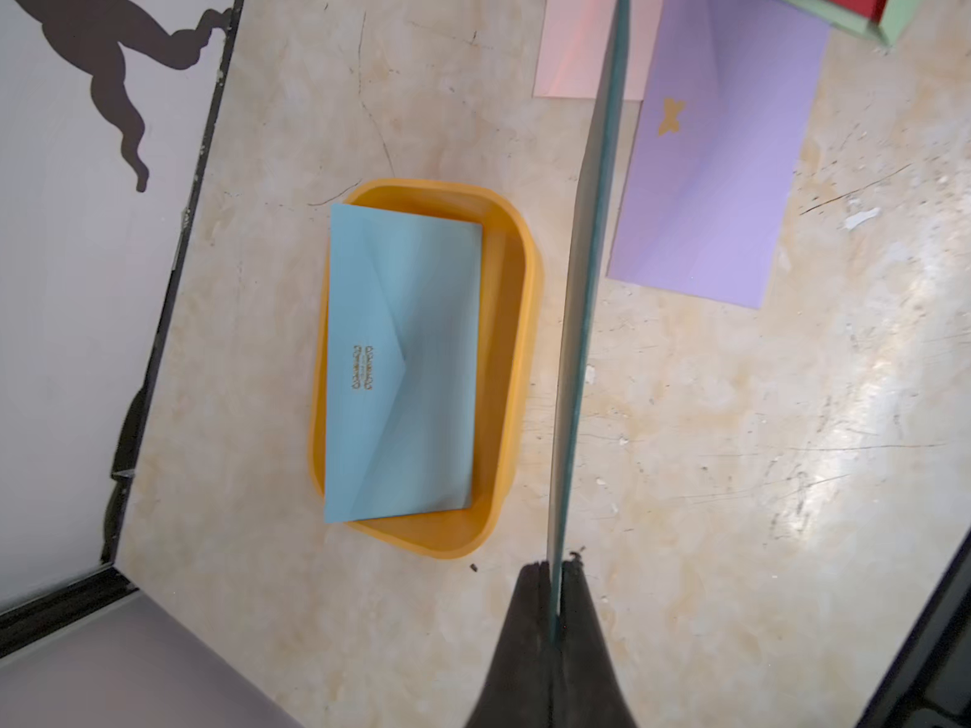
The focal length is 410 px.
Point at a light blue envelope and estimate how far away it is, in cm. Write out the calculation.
Pixel: (402, 310)
Edges: (398, 515), (406, 213)
Size in pixels = √((406 - 398)² + (515 - 213)²) = 302 px
Actual size ≈ 21.5 cm
Depth = focal length · actual size / size in pixels = 410 · 21.5 / 302 = 29.2 cm
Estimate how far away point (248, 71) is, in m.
0.404
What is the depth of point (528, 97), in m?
0.329
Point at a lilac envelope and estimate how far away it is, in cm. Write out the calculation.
Pixel: (739, 52)
Edges: (638, 127), (796, 160)
Size in pixels = √((796 - 638)² + (160 - 127)²) = 161 px
Actual size ≈ 11.0 cm
Depth = focal length · actual size / size in pixels = 410 · 11.0 / 161 = 28.0 cm
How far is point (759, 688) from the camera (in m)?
0.304
